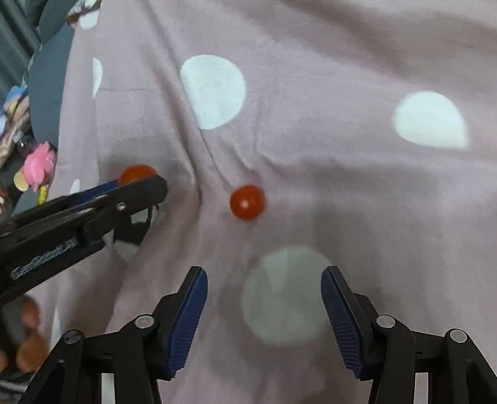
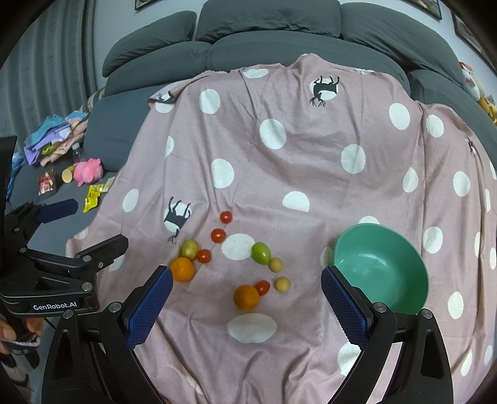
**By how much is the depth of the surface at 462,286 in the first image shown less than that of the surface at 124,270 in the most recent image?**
211 millimeters

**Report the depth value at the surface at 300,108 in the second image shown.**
378 millimeters

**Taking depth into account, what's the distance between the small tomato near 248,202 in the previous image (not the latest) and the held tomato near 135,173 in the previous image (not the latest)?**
91 millimeters

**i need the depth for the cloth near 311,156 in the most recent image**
415 millimeters

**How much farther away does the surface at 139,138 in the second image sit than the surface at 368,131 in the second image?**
140 millimeters

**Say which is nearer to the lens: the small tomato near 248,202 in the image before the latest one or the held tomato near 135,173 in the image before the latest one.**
the held tomato

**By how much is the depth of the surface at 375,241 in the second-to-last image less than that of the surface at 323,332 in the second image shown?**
57 millimeters

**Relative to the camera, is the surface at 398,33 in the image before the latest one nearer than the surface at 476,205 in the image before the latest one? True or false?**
false

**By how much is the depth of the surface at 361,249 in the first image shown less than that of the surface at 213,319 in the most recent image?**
88 millimeters

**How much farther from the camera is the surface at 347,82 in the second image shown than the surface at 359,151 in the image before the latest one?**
159 millimeters

